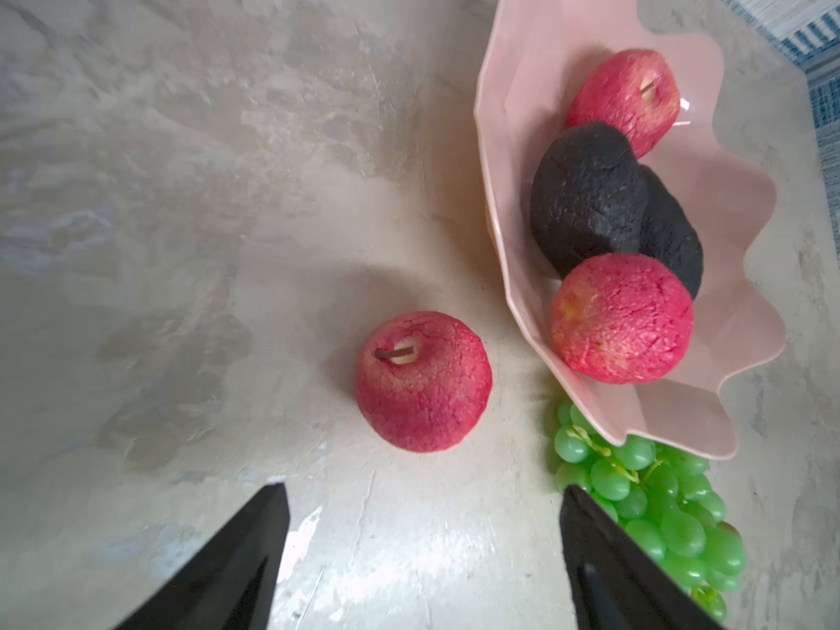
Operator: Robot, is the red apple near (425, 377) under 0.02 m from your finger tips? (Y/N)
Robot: N
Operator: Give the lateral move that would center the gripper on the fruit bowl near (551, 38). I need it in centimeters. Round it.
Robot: 8 cm to the right
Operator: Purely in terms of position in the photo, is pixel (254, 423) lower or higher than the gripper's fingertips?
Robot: higher
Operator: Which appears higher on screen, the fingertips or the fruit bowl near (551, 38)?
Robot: the fruit bowl near (551, 38)
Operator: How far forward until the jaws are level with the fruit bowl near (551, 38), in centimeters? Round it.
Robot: 18 cm
